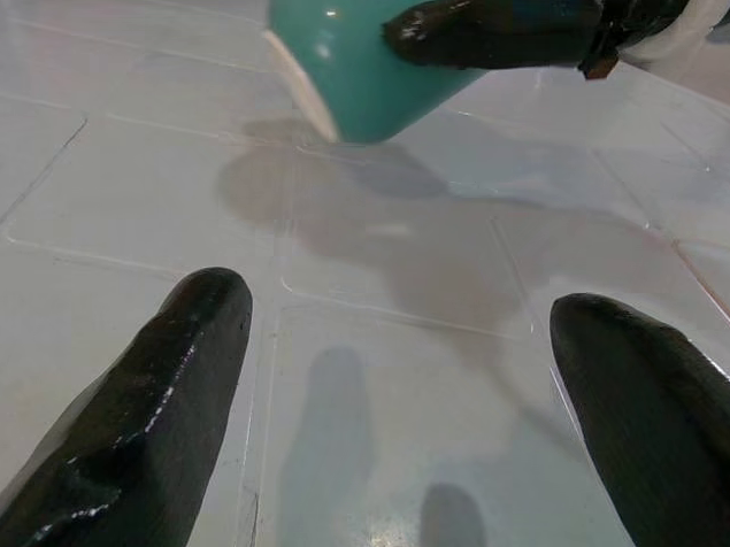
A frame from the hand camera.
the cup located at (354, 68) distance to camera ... 16.0 cm.
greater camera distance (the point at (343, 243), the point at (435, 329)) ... The point at (343, 243).
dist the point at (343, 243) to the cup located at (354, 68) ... 7.6 cm.
